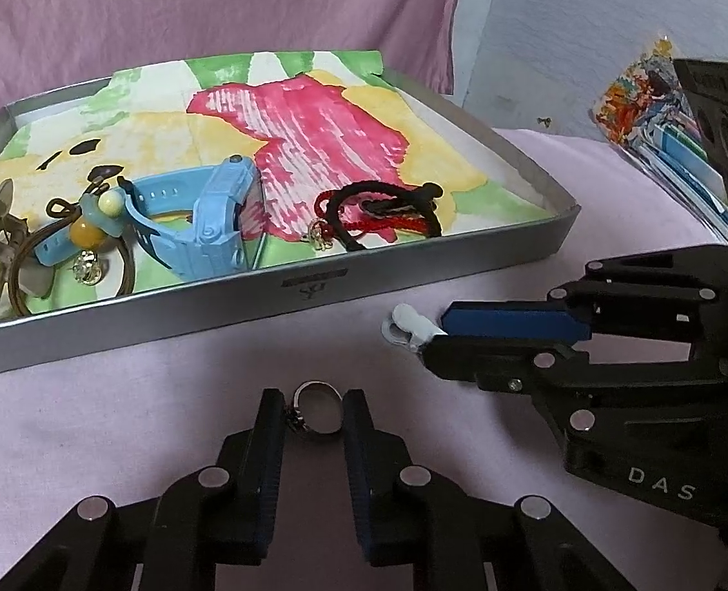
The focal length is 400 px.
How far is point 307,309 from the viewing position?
15.5 cm

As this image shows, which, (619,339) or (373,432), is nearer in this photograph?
(373,432)

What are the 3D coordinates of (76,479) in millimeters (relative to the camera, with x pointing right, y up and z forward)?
(-87, -58, 89)

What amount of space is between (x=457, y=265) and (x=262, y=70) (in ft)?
0.79

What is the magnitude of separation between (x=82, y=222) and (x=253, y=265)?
0.08 meters

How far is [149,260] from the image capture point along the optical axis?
0.493 feet

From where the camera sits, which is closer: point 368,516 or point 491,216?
point 368,516

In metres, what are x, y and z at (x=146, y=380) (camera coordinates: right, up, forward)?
(-0.074, -0.030, 0.119)

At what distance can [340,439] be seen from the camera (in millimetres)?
123

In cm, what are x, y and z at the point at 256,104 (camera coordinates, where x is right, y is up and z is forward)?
(-8.0, 15.0, 27.4)

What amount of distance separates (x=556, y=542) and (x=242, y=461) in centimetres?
6.9

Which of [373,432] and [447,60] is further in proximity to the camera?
[447,60]

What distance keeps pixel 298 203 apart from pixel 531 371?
139 millimetres

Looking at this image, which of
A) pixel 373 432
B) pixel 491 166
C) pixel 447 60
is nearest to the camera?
pixel 373 432

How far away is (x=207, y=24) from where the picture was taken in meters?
0.70

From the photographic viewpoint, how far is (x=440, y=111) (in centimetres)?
29.1

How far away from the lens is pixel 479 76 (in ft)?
4.14

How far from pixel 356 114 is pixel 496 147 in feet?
0.37

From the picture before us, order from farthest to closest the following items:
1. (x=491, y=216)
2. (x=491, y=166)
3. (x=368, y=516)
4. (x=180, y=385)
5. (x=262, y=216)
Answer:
(x=491, y=166)
(x=491, y=216)
(x=262, y=216)
(x=180, y=385)
(x=368, y=516)

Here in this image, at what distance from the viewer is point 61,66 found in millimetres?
548

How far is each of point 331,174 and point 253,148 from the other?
5.8cm

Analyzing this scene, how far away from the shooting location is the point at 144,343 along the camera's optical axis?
12.8 cm

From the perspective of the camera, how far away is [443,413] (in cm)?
13.8
